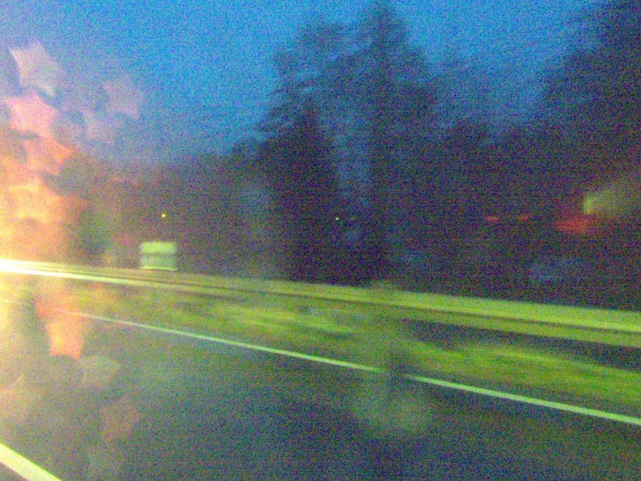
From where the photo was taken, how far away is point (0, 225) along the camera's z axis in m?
46.9

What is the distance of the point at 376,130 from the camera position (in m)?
47.2

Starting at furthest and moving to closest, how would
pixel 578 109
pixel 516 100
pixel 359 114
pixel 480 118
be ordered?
1. pixel 359 114
2. pixel 578 109
3. pixel 516 100
4. pixel 480 118

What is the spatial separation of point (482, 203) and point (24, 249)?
123 feet

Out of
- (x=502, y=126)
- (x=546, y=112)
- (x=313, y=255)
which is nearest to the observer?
(x=502, y=126)

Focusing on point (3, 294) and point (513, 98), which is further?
point (513, 98)

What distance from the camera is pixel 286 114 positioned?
184ft

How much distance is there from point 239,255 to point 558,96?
120 ft

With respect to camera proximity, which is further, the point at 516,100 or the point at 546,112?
the point at 546,112

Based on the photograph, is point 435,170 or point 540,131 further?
point 540,131

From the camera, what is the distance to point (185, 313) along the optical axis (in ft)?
146

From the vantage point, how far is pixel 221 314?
140 ft

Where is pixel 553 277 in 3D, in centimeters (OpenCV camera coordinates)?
(1482, 226, 3629)

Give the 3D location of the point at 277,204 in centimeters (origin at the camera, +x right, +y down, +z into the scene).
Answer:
(-437, -364, 5660)

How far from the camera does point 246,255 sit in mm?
63245

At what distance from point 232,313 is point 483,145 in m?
25.6

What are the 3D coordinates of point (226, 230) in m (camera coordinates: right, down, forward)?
(-10.96, -1.19, 64.33)

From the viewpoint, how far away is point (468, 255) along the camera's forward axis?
84.0 feet

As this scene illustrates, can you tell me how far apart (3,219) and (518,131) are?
41.7 meters

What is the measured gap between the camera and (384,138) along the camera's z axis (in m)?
47.3

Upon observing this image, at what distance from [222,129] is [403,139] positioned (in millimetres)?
38433

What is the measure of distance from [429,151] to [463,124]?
177 inches

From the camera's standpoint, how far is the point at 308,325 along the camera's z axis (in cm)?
4965
